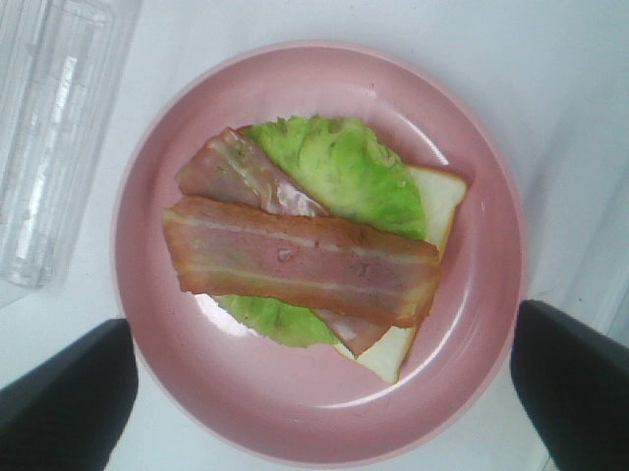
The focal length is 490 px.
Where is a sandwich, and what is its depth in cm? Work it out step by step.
Location: (302, 223)
Edge pixels: (176, 179), (439, 275)
Size in pixels = sqrt((439 - 176)**2 + (275 - 179)**2) = 280 px
Actual size ~ 13.3 cm
Depth = focal length * actual size / size in pixels = 490 * 13.3 / 280 = 23.3 cm
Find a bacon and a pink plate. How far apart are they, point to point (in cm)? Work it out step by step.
Bacon: at (339, 265), depth ~ 23.1 cm
Pink plate: at (289, 404), depth ~ 27.3 cm
Gap across the image ~ 8.5 cm
Depth gap = 27.3 - 23.1 = 4.2 cm
Straight-line distance = sqrt(gap across the image**2 + depth gap**2) = sqrt(8.5**2 + 4.2**2) = 9.5 cm
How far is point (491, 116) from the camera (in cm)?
24.9
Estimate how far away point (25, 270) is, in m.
0.297
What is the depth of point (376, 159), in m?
0.227
